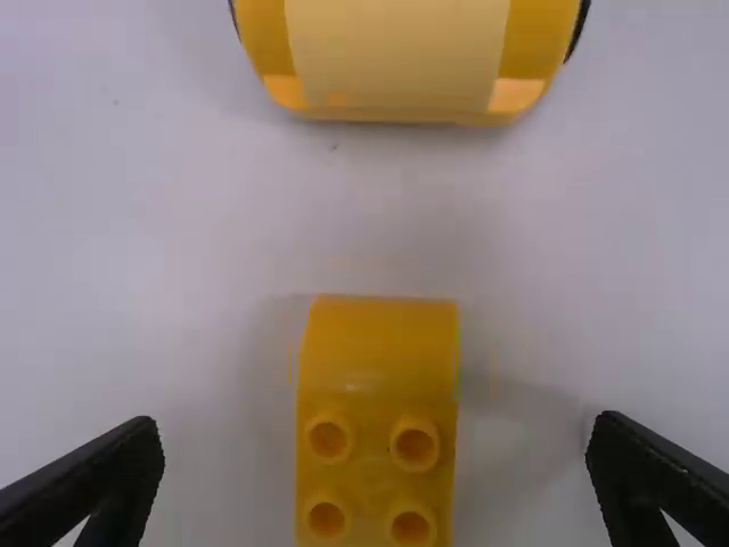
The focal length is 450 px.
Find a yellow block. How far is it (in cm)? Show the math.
Location: (378, 359)
Edge pixels: (297, 421), (456, 424)
Size in pixels = √((456 − 297)² + (424 − 421)²) = 159 px
Actual size ≈ 3.0 cm
Distance = focal length × actual size ÷ size in pixels = 450 × 3.0 ÷ 159 = 8.5 cm
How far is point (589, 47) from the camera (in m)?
0.093
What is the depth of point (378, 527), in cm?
8.3
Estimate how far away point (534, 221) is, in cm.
9.9
